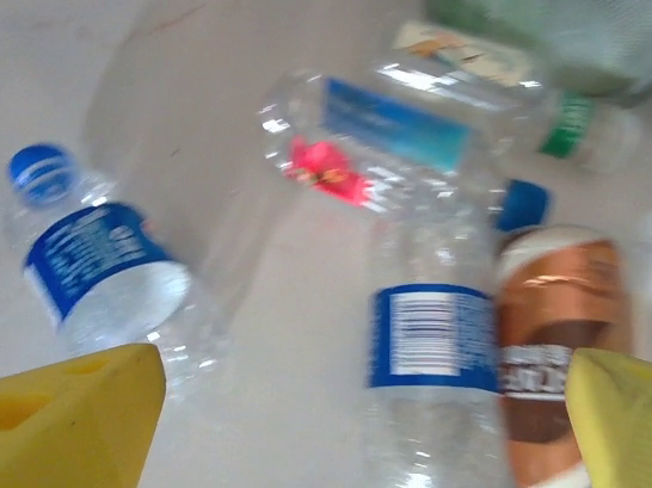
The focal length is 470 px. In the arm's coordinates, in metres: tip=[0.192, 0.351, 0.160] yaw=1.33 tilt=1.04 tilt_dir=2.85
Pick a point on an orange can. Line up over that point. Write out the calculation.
Orange can: pixel (563, 333)
Going straight down, the gripper lands at: (339, 442)
Offset right in the picture ≈ 0.087 m
Offset up in the picture ≈ 0.035 m
Picture right, in the arm's axes = (cos(yaw), sin(yaw)) = (cos(1.33), sin(1.33)) = (0.238, 0.971)
Picture up, in the arm's axes = (-sin(yaw), cos(yaw)) = (-0.971, 0.238)
Move = offset right · picture right + offset up · picture up = 0.087 · (0.238, 0.971) + 0.035 · (-0.971, 0.238) = (-0.013, 0.093) m
Goal = tip + move = (0.192, 0.351) + (-0.013, 0.093) = (0.179, 0.444) m
Distance to move = √((-0.013)² + 0.093²) = 0.094 m
Lined up already (within 0.02 m)? 0.094 ≥ 0.02, so no
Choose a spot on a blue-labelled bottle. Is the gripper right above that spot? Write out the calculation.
Blue-labelled bottle: pixel (429, 351)
Going straight down, the gripper lands at: (339, 442)
Offset right in the picture ≈ 0.032 m
Offset up in the picture ≈ 0.028 m
Picture right, in the arm's axes = (cos(yaw), sin(yaw)) = (cos(1.33), sin(1.33)) = (0.238, 0.971)
Picture up, in the arm's axes = (-sin(yaw), cos(yaw)) = (-0.971, 0.238)
Move = offset right · picture right + offset up · picture up = 0.032 · (0.238, 0.971) + 0.028 · (-0.971, 0.238) = (-0.020, 0.038) m
Goal = tip + move = (0.192, 0.351) + (-0.020, 0.038) = (0.172, 0.389) m
Distance to move = √((-0.020)² + 0.038²) = 0.043 m
Lined up (within 0.02 m)? 0.043 ≥ 0.02, so no
